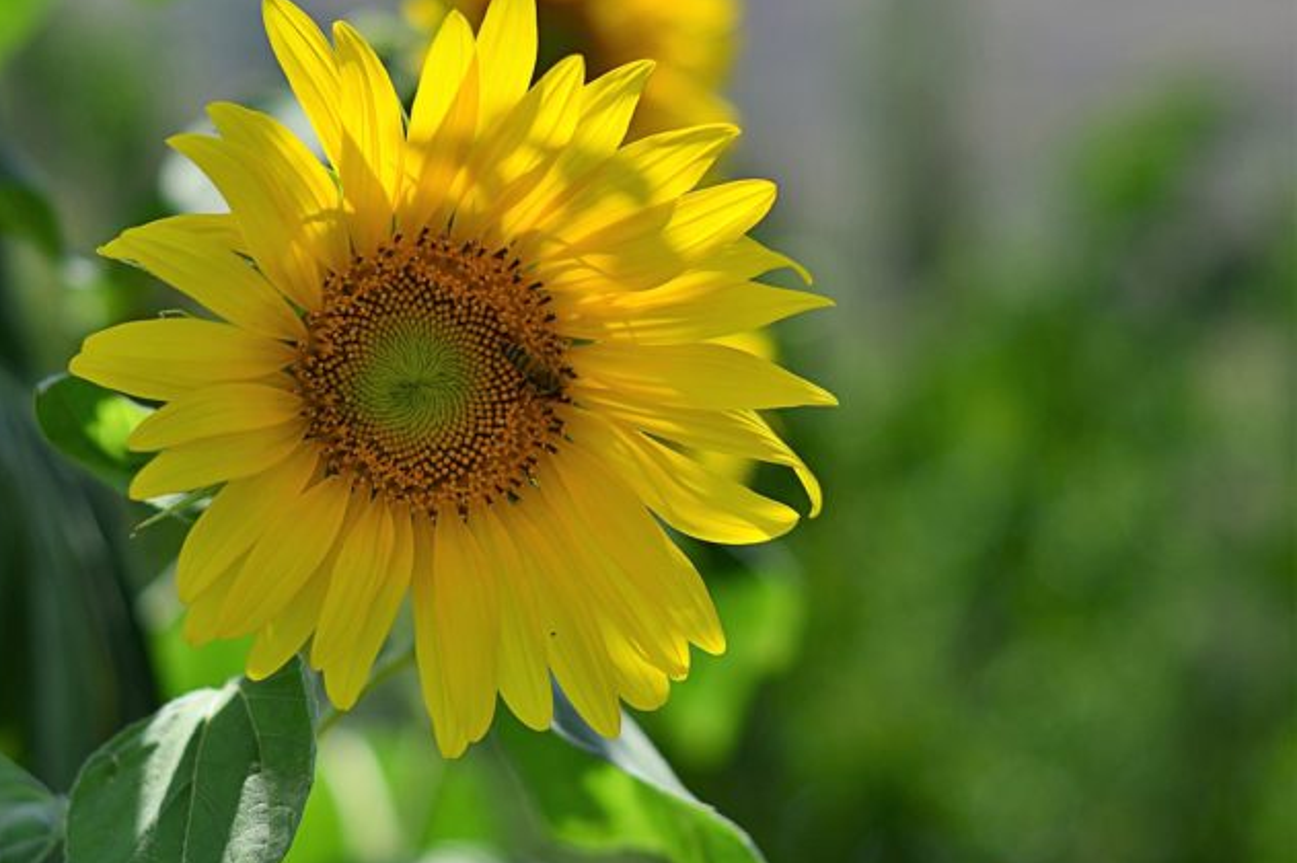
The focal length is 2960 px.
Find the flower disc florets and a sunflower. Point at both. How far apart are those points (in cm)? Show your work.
Flower disc florets: pixel (432, 372), depth: about 57.3 cm
Sunflower: pixel (459, 377), depth: about 57.6 cm
Gap in the image plane: about 0.5 cm
Depth gap = 57.6 - 57.3 = 0.3 cm
Straight-line distance = sqrt(gap in the image plane^2 + depth gap^2) = sqrt(0.5^2 + 0.3^2) = 0.6 cm
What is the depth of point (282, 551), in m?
0.53
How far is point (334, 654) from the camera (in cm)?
52.7
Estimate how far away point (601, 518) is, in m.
0.55
